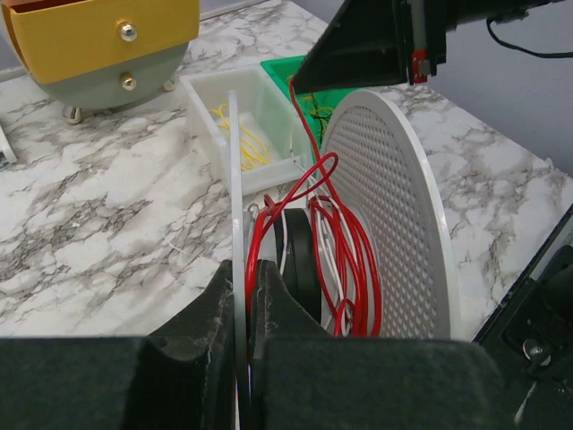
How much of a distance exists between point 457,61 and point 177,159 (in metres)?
0.541

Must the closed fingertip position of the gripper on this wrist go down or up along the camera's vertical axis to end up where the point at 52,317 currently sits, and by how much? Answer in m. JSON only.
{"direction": "down", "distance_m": 0.082}

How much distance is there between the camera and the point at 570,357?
1.445 ft

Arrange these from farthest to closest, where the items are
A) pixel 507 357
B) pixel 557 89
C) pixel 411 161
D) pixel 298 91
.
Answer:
pixel 557 89 > pixel 507 357 > pixel 298 91 > pixel 411 161

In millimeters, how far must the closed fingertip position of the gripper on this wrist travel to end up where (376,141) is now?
83

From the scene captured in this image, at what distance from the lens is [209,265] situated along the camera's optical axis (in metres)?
0.439

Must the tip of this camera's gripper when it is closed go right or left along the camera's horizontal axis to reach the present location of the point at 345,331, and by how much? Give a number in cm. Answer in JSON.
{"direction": "right", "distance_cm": 3.8}

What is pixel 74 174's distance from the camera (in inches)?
19.06

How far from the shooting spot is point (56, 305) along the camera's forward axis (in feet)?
1.255

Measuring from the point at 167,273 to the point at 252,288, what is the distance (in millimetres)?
339

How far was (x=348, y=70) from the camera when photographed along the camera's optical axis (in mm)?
268

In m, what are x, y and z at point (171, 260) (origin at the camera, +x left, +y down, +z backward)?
(0.131, 0.052, -0.435)

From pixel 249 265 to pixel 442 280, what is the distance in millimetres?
62

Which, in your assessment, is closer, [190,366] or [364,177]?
[190,366]

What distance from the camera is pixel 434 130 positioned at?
66.4cm

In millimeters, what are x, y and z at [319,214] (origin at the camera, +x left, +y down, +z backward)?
(-15, 0, -188)

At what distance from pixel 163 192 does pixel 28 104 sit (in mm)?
260

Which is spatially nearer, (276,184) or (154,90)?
(276,184)

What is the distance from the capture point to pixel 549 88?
0.645 m

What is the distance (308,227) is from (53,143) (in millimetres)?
473

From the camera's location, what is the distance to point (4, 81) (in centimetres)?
56.7

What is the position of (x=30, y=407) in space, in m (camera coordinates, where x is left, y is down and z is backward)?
(0.020, 0.015, -0.029)

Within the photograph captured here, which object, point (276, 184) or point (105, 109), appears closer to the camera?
point (276, 184)

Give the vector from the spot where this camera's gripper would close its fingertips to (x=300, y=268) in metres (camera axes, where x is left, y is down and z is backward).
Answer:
(-0.019, 0.003, -0.020)

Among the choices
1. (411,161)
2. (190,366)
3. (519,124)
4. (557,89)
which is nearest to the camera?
(190,366)

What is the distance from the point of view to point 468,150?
0.646 m

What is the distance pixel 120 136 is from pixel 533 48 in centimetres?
65.3
